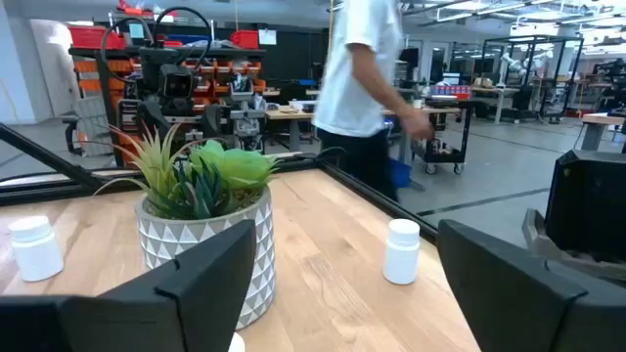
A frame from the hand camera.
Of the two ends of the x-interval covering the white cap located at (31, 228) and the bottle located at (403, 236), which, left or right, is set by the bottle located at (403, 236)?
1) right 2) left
1
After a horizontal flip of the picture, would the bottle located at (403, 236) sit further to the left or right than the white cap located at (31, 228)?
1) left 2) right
1
